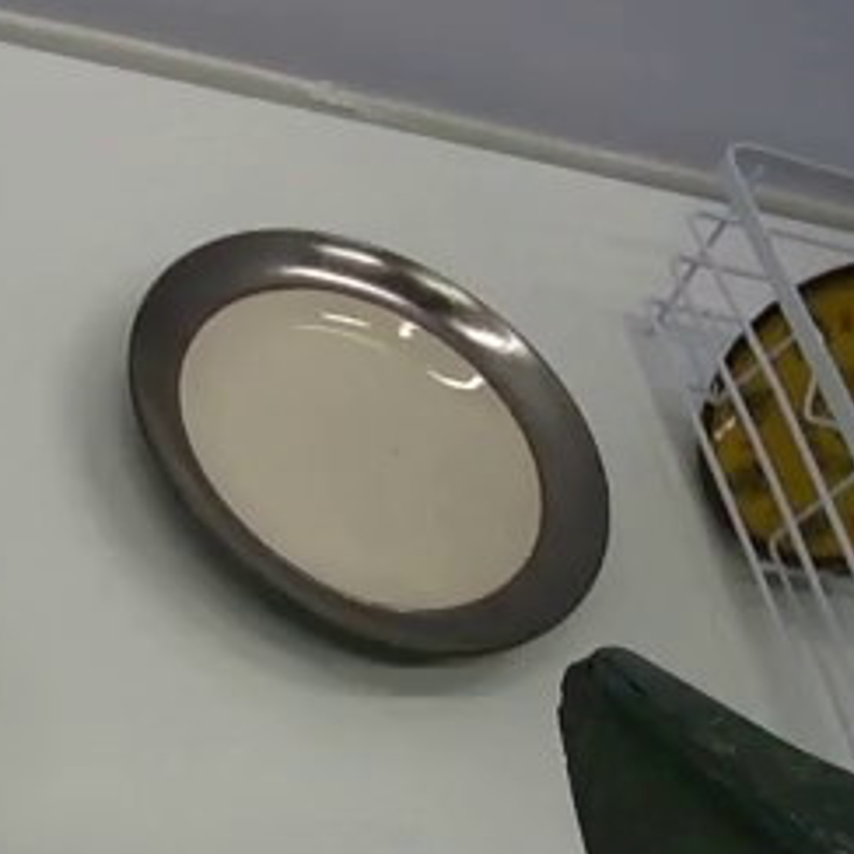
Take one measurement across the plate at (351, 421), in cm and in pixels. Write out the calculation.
True size ≈ 22.0 cm
Edge pixels: (182, 255), (550, 624)
Size in the image = √((550 - 182)² + (624 - 255)²) = 521 px
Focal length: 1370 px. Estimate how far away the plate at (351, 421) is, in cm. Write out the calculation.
Depth = focal length × true size / size in the image = 1370 × 22.0 / 521 = 57.9 cm
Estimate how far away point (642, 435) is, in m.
0.688
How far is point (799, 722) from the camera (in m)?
0.611
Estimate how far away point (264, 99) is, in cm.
76.1
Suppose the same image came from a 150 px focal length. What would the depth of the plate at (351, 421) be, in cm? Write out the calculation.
Depth = focal length × true size / size in the image = 150 × 22.0 / 521 = 6.3 cm
